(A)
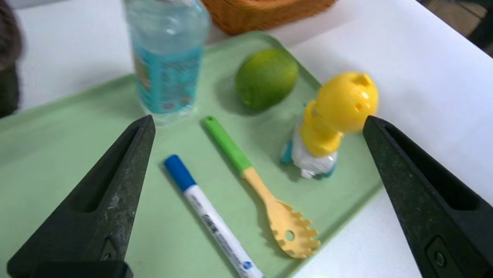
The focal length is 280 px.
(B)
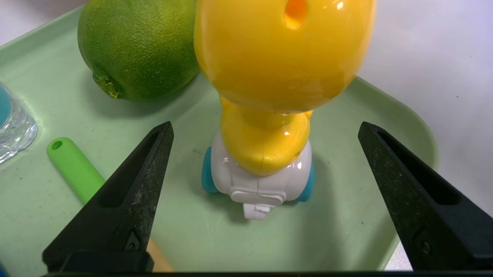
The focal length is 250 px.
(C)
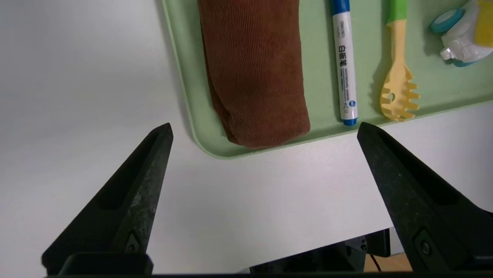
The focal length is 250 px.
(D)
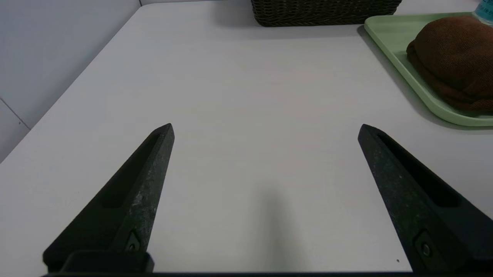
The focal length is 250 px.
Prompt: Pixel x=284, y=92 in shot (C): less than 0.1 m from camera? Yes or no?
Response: No

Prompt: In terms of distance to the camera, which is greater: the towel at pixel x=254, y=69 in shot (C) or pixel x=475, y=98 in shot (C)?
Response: pixel x=475, y=98 in shot (C)

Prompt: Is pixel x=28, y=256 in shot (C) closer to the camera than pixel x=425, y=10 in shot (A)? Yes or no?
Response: Yes

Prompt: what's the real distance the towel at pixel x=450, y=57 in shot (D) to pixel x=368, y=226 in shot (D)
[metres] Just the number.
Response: 0.221

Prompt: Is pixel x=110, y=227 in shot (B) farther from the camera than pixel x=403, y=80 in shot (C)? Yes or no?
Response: No

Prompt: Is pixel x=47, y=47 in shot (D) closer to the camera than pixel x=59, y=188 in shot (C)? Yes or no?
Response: No

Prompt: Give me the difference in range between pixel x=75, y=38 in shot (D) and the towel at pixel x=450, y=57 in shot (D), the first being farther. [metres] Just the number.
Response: 0.089

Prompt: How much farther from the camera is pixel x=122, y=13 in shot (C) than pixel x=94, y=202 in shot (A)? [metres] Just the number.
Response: 0.132

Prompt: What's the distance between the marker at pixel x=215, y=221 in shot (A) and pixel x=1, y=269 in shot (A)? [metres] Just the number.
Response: 0.170

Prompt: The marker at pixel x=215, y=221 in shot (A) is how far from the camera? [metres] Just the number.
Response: 0.255

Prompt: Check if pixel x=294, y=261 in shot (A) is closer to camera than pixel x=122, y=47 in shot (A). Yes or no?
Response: Yes

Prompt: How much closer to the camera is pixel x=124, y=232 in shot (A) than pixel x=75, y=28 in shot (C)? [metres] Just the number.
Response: 0.122

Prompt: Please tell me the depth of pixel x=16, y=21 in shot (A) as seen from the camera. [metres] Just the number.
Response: 0.206

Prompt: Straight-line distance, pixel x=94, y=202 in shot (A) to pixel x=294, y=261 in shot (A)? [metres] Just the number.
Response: 0.232

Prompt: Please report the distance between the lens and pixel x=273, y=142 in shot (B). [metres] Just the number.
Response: 0.098

